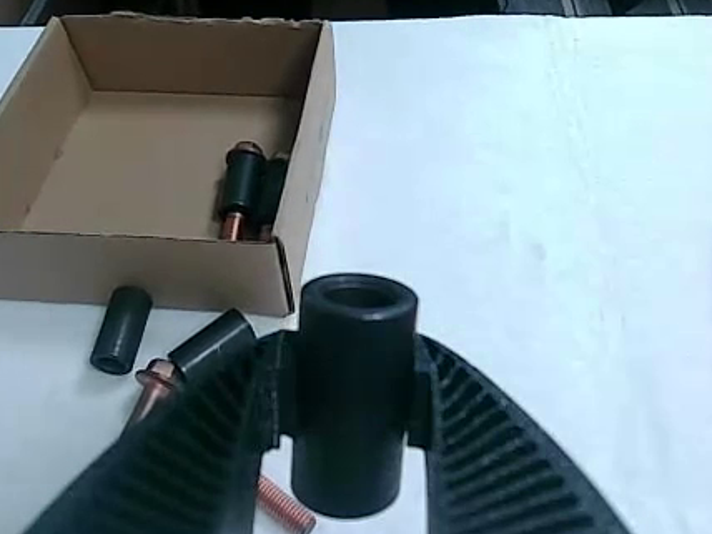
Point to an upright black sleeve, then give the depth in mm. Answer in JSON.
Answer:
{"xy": [355, 428], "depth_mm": 135}

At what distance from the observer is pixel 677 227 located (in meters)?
0.352

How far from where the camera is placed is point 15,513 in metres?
0.286

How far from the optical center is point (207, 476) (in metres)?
0.100

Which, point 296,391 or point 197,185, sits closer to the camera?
point 296,391

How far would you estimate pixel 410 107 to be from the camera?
1.360 ft

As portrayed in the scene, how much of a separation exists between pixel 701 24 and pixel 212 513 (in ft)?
1.482

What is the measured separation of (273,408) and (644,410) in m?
0.214

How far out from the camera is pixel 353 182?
38.2cm

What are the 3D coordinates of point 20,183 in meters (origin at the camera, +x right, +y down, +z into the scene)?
(-0.165, -0.041, 0.374)

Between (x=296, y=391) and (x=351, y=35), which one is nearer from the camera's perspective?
(x=296, y=391)

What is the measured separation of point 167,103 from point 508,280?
0.220m

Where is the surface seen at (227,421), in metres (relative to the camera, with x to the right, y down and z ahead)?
(-0.019, 0.023, 0.113)

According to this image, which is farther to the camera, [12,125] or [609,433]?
[12,125]

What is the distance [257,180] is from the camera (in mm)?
364

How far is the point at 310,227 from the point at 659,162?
0.181 meters

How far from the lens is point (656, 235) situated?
350 millimetres

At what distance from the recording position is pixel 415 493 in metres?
0.282
